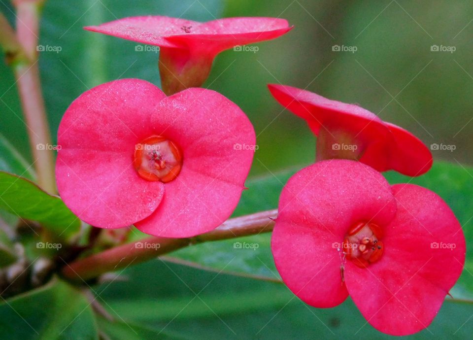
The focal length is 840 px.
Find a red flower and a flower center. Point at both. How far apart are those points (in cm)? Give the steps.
Red flower: at (190, 42), depth ~ 5.7 cm
Flower center: at (157, 159), depth ~ 5.5 cm
Gap in the image plane ~ 0.8 cm
Depth gap = 5.7 - 5.5 = 0.2 cm
Distance = sqrt(gap in the image plane**2 + depth gap**2) = sqrt(0.8**2 + 0.2**2) = 0.8 cm
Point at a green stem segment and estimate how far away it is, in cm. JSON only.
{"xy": [164, 246], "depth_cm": 5.8}
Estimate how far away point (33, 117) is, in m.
0.068
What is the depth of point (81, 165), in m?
0.053
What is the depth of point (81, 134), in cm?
5.3
